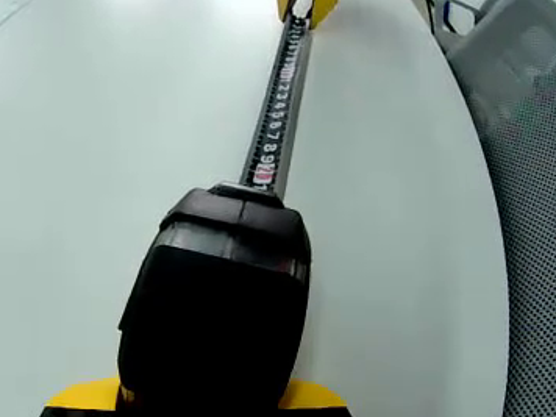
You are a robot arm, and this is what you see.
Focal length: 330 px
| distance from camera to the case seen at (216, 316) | 64 mm |
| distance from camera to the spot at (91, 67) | 234 mm |
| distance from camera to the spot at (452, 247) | 192 mm |
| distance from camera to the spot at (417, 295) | 171 mm |
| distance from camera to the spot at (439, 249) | 189 mm |
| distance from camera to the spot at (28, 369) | 113 mm |
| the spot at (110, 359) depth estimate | 127 mm |
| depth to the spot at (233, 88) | 236 mm |
